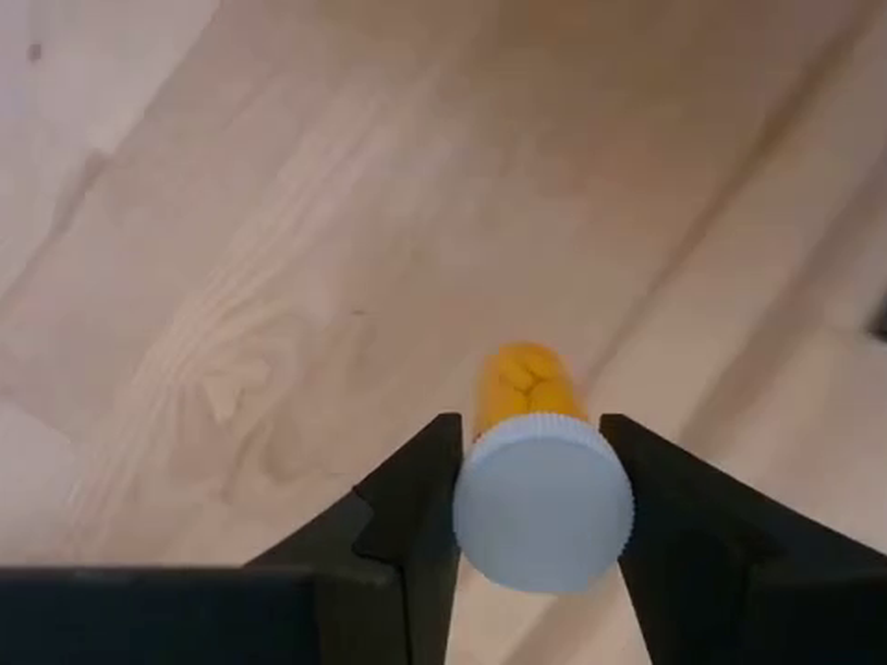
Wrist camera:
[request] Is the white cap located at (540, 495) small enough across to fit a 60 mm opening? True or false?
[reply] true
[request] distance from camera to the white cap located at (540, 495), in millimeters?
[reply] 79
